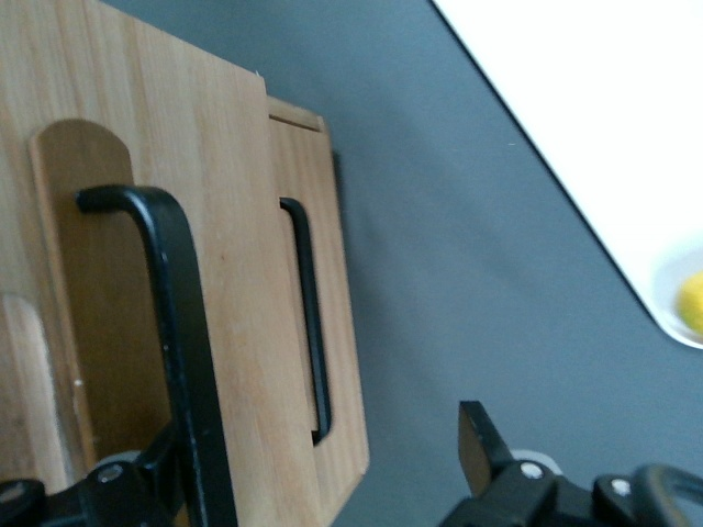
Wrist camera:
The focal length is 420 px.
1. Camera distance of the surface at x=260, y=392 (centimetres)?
Maybe 19 cm.
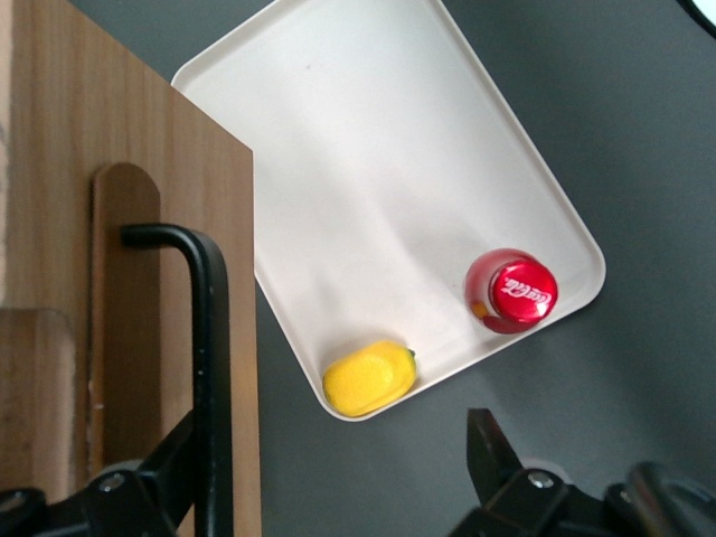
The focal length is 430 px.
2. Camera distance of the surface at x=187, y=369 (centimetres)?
Maybe 17 cm.
